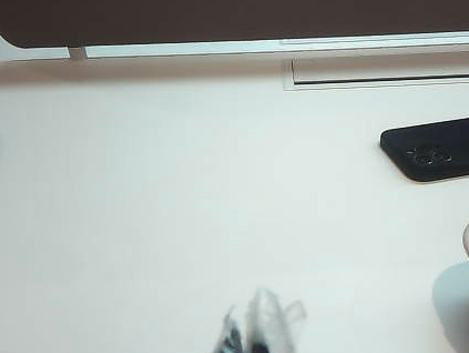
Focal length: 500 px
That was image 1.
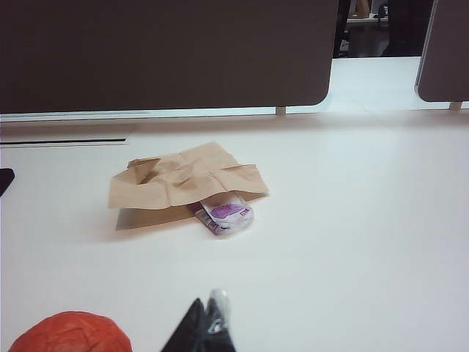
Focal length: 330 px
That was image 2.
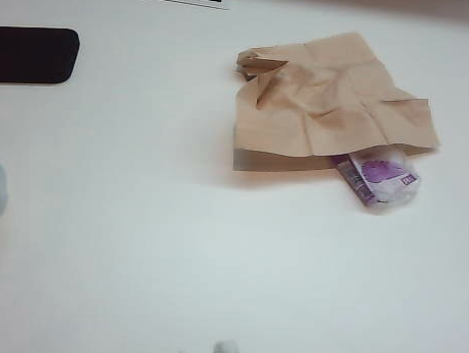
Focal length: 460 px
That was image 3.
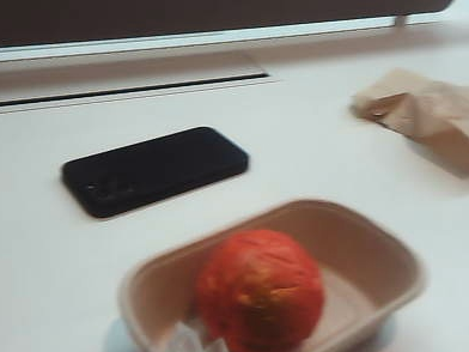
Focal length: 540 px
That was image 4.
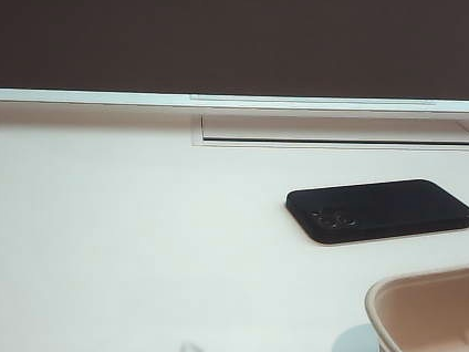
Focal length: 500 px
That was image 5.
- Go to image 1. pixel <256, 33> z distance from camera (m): 0.710
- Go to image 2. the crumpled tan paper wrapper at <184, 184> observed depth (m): 0.431
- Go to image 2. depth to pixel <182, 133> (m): 0.664
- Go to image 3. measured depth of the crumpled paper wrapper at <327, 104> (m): 0.430
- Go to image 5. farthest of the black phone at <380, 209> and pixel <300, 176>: pixel <300, 176>
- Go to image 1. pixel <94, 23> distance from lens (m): 0.719
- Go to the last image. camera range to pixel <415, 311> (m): 0.320
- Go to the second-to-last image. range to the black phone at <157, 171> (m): 0.484
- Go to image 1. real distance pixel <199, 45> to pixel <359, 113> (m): 0.315
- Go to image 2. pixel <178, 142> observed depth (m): 0.621
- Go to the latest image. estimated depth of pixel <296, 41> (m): 0.705
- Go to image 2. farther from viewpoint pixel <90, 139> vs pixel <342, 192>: pixel <90, 139>
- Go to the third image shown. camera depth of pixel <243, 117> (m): 0.384
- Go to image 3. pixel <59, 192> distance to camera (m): 0.377
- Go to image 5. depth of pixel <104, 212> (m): 0.460
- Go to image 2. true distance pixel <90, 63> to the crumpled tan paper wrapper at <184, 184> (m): 0.405
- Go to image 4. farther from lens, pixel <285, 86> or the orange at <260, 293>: pixel <285, 86>
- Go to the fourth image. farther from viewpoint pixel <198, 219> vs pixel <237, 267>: pixel <198, 219>
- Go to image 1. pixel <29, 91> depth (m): 0.665
